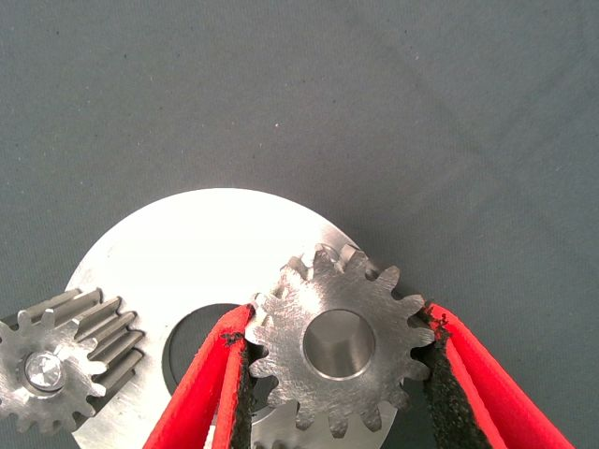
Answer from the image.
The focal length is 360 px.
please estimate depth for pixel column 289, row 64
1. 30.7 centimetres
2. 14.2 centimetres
2

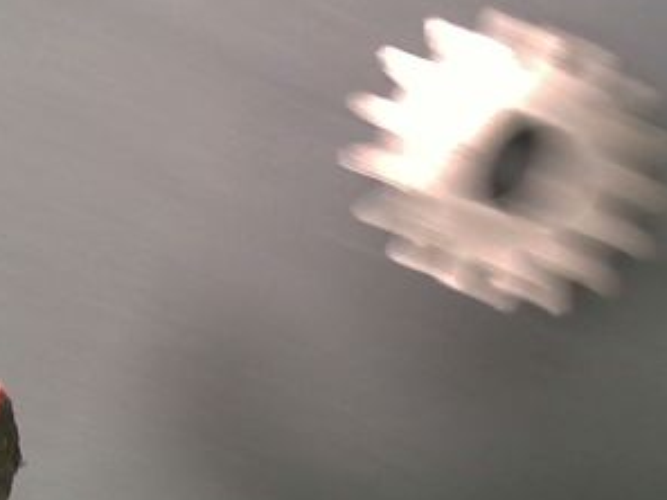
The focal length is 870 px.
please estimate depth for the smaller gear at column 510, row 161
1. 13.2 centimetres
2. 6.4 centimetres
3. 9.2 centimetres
1

